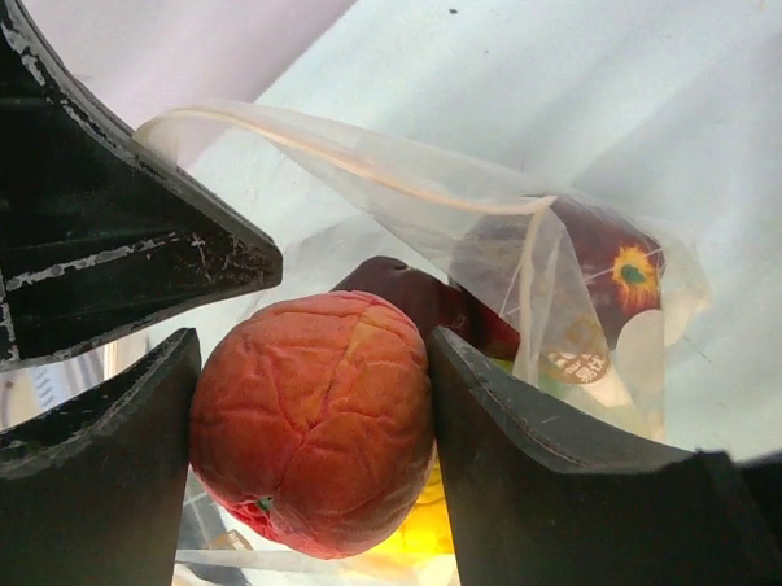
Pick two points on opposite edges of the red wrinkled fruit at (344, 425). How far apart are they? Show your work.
True size ≈ 5.5 cm
Endpoints: (191, 425), (432, 425)
Size in pixels = 432 - 191 = 241 px
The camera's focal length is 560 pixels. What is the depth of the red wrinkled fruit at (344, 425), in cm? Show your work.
Depth = focal length × true size / size in pixels = 560 × 5.5 / 241 = 12.8 cm
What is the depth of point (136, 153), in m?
0.138
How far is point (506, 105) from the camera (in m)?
0.390
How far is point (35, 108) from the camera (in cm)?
11.8
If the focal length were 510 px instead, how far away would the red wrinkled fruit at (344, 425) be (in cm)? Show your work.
Depth = focal length × true size / size in pixels = 510 × 5.5 / 241 = 11.6 cm
